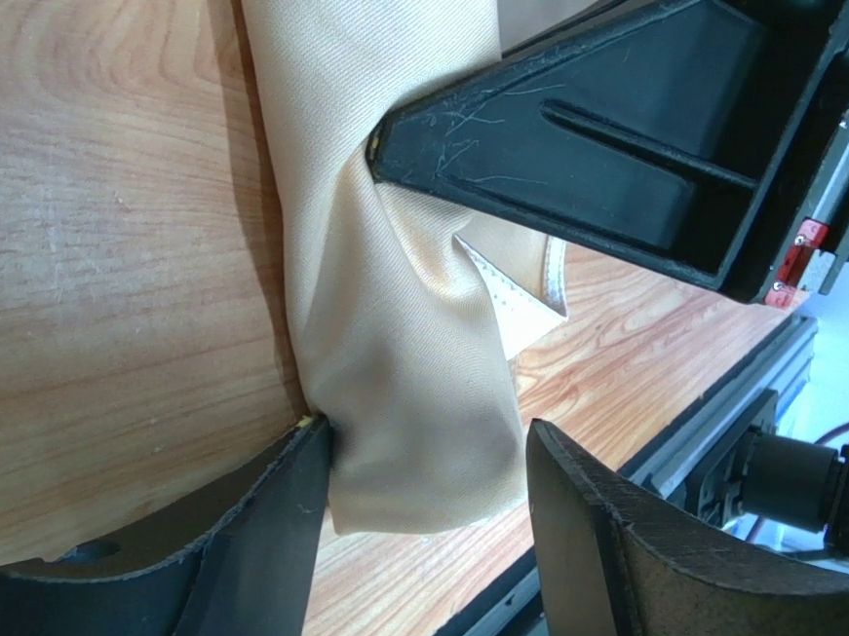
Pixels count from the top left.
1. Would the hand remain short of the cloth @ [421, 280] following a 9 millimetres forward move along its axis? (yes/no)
yes
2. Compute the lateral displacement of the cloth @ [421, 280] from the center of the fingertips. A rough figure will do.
left 1 millimetre
